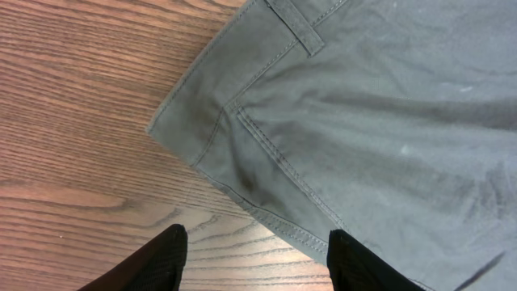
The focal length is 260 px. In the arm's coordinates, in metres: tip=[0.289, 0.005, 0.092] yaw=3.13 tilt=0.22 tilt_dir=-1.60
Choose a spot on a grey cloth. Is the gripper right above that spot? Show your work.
Grey cloth: pixel (338, 110)
Where the gripper would land: (257, 159)
Error right in the picture: about 0.057 m
Error up in the picture: about 0.037 m
Picture right, in the arm's axes = (cos(yaw), sin(yaw)) = (cos(3.13), sin(3.13)) = (-1.000, 0.012)
Picture up, in the arm's axes = (-sin(yaw), cos(yaw)) = (-0.012, -1.000)
Move = error right * picture right + error up * picture up = 0.057 * (-1.000, 0.012) + 0.037 * (-0.012, -1.000) = (-0.057, -0.036) m
Target = tip + move = (0.289, 0.005) + (-0.057, -0.036) = (0.232, -0.031) m
Distance to move = sqrt((-0.057)^2 + (-0.036)^2) = 0.067 m
Lined up (within 0.02 m)? 0.067 >= 0.02, so no
